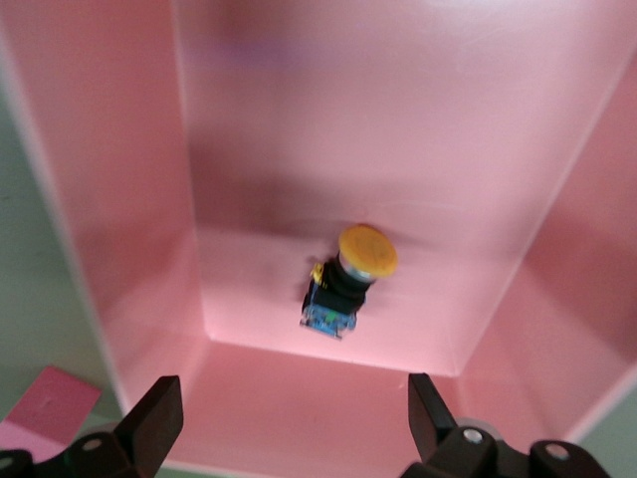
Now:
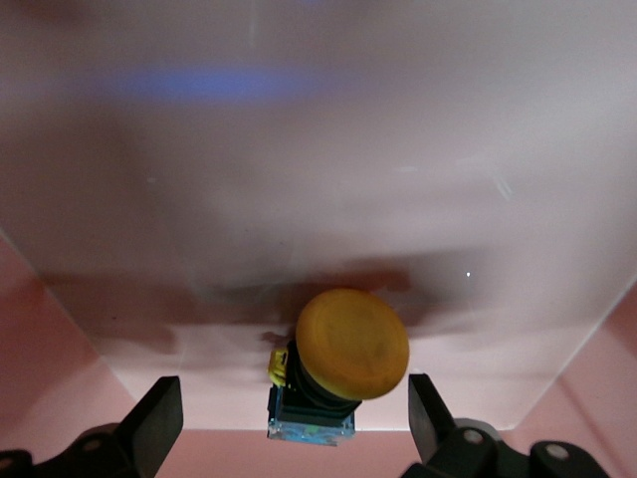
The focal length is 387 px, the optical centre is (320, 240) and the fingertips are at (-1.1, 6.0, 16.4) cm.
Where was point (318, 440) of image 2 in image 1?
[331, 331]
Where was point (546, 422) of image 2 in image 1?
[484, 368]
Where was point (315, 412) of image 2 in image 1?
[336, 299]
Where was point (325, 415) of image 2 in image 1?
[342, 302]
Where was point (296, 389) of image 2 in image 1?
[327, 285]
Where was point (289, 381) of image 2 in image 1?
[324, 279]
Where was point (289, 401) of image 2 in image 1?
[322, 291]
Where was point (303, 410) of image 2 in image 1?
[329, 296]
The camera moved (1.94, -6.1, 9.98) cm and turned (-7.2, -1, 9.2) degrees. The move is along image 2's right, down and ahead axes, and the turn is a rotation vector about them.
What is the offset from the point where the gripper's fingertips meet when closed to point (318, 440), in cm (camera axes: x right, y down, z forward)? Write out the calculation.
Match in image 1: (331, 331)
Lens distortion: small
Without the rotation = (331, 331) rotated by (7.2, 1, -9.2) degrees = (348, 278)
Shift in y = 278 - 440 = -162 px
Pixels from centre = 278 - 240 = 38 px
Depth = (focal length * move down - pixels from centre * move ahead) / shift = (387 * (-6.1) - 38 * 9.98) / (-162) = (-2360.7 - 379.24) / (-162) = -2739.94 / (-162) = 16.9 cm
Right of the camera = (x - centre x) * depth / focal length = (318 - 320) * 16.9 / 387 = -0.1 cm
Down from the camera = (y - centre y) * depth / focal length = (440 - 240) * 16.9 / 387 = 8.7 cm
Offset = (right, down, depth) - fingertips = (-0.1, 8.7, 16.9) - (-1.1, 6.0, 16.4) = (1.0, 2.7, 0.5) cm
Between the fingers? no
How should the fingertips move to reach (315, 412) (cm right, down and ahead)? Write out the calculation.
Match in image 1: (336, 299)
Lens distortion: small
Without the rotation = (336, 299) rotated by (7.2, 1, -9.2) degrees = (348, 246)
Shift in y = 246 - 412 = -166 px
Pixels from centre = 246 - 240 = 6 px
Depth = (focal length * move down - pixels from centre * move ahead) / shift = (387 * (-6.1) - 6 * 9.98) / (-166) = (-2360.7 - 59.88) / (-166) = -2420.58 / (-166) = 14.6 cm
Right of the camera = (x - centre x) * depth / focal length = (315 - 320) * 14.6 / 387 = -0.2 cm
Down from the camera = (y - centre y) * depth / focal length = (412 - 240) * 14.6 / 387 = 6.5 cm
Offset = (right, down, depth) - fingertips = (-0.2, 6.5, 14.6) - (-1.1, 6.0, 16.4) = (0.9, 0.5, -1.8) cm
Between the fingers? yes
